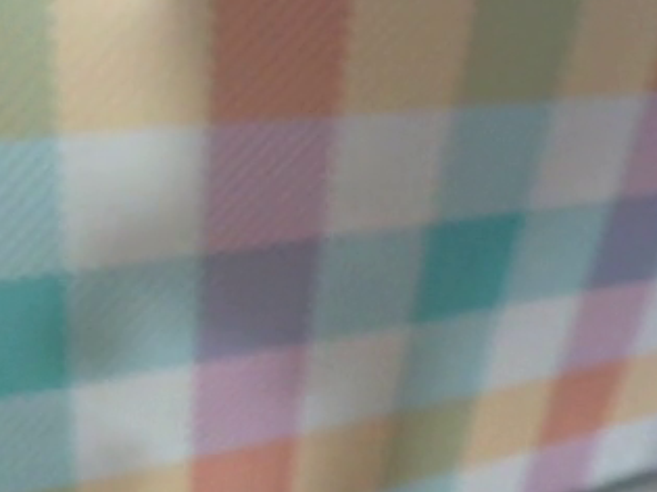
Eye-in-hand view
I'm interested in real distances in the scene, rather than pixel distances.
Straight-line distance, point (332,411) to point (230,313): 143 mm.
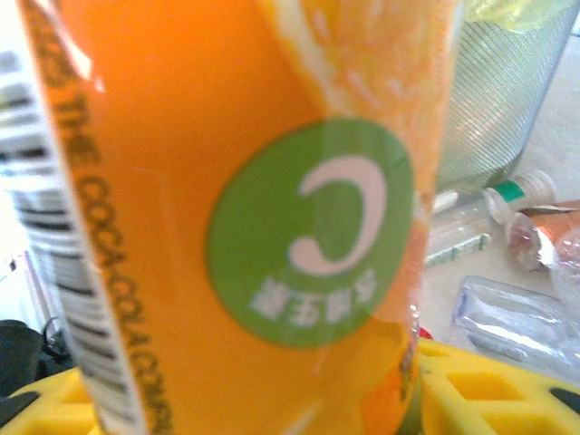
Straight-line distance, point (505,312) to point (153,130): 331 mm.
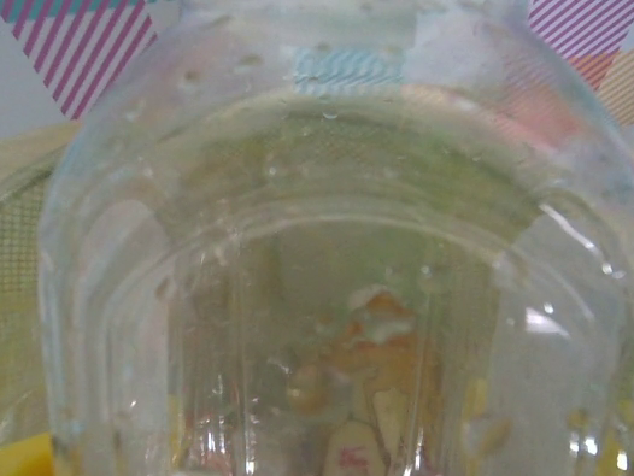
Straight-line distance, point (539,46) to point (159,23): 280 mm.
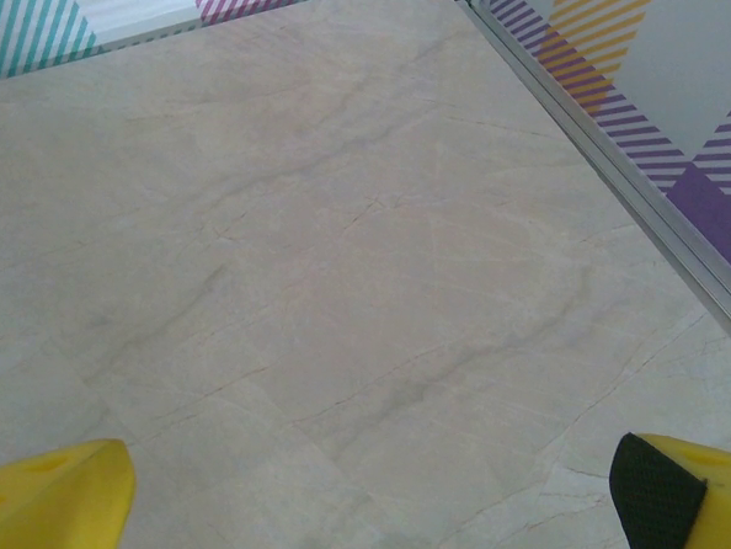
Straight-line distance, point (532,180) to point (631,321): 106 mm.
